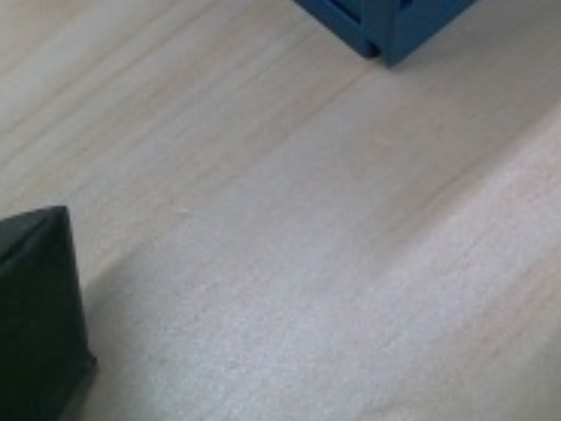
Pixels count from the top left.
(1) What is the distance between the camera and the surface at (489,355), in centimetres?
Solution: 9.5 cm.
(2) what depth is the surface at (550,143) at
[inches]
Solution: 4.3 in.
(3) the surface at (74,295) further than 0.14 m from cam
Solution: No.
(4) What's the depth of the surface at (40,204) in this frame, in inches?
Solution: 4.4 in.
